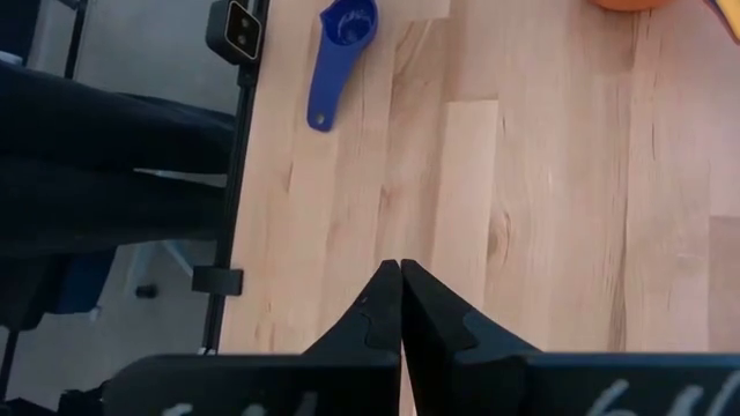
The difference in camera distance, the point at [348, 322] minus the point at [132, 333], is -1.352 metres.
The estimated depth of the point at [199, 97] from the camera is 1.519 metres.
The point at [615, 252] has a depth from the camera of 0.264 metres.
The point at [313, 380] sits 0.035 metres from the camera.
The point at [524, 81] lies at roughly 0.301 metres from the camera.
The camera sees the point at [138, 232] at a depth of 0.797 metres.
